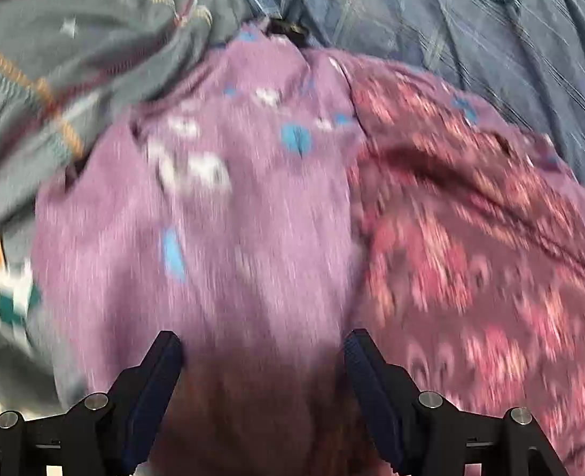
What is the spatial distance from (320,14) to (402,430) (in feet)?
1.820

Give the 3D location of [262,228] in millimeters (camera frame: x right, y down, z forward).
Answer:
(-15, -5, 164)

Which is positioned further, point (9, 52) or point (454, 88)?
point (454, 88)

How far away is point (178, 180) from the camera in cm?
16.3

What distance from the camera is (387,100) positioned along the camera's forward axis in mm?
356

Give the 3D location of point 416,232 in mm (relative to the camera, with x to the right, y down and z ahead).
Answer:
(78, -4, 200)

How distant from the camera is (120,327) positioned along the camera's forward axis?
0.362 ft

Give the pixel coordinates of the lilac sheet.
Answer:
(205, 233)

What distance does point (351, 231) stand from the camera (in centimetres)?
18.6

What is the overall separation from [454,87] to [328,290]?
50.7cm

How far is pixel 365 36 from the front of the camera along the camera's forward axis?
1.521ft

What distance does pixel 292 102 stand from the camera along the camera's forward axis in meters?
0.300

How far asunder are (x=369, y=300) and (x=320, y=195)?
0.231 ft

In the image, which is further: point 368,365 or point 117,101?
point 117,101

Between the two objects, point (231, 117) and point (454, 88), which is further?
point (454, 88)

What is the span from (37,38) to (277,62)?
25.1cm

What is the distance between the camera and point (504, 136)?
1.521ft

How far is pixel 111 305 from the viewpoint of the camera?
0.111 m
